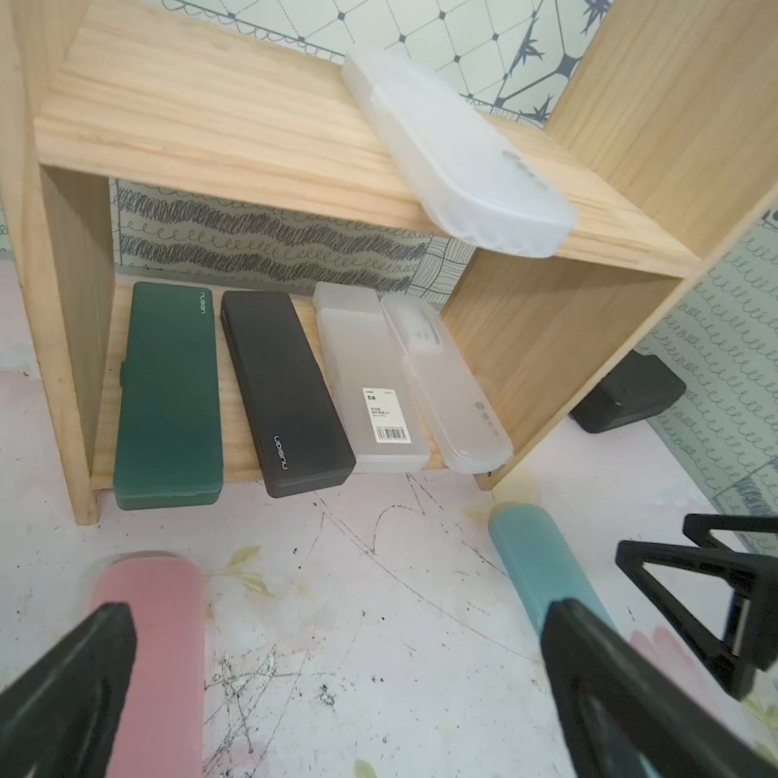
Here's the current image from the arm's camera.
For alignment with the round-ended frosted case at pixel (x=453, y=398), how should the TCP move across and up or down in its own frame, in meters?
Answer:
Aligning the claw with the round-ended frosted case at pixel (x=453, y=398) in gripper coordinates takes 0.113 m to the right and 0.123 m down.
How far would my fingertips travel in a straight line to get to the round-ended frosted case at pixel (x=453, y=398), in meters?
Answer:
My estimate: 0.355 m.
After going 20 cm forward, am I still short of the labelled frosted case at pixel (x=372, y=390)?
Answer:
Yep.
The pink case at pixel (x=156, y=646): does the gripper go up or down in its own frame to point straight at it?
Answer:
In the gripper's own frame, pointing straight at the pink case at pixel (x=156, y=646) requires the gripper to move down.
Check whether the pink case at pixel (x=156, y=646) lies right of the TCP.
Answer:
Nope.
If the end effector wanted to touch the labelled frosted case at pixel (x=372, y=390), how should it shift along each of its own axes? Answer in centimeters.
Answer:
The fingertips will meet the labelled frosted case at pixel (x=372, y=390) after a gripper-frame move of 3.0 cm to the right, 9.9 cm down and 28.4 cm forward.
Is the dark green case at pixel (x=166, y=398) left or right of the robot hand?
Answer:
Left, I think.
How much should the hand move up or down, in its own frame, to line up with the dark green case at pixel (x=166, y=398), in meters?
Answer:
For the arm to point straight at the dark green case at pixel (x=166, y=398), its up/down shift in the gripper frame is 0.070 m down.
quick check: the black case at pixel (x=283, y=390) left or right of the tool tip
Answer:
Left, no doubt.
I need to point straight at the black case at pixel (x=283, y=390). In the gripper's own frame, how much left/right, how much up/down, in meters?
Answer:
The sideways and vertical offset from the gripper's axis to the black case at pixel (x=283, y=390) is 0.046 m to the left and 0.084 m down.
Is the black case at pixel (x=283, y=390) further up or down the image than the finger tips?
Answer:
In the image, the black case at pixel (x=283, y=390) appears further up.
